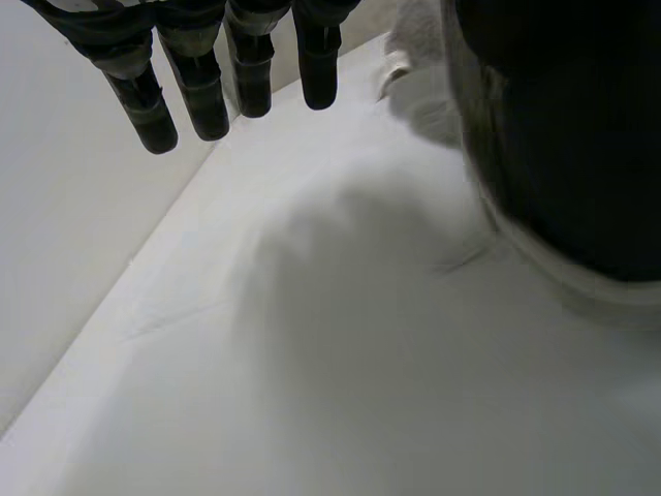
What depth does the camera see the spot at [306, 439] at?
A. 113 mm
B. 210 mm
A.
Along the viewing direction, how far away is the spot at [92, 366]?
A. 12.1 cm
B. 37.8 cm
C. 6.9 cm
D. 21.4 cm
D.
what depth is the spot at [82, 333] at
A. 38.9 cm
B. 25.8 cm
B.
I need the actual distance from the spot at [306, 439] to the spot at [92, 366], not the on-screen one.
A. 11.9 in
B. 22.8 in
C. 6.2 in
C.
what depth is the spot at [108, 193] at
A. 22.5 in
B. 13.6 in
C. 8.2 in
B.
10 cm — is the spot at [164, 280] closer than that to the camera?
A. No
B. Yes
A.
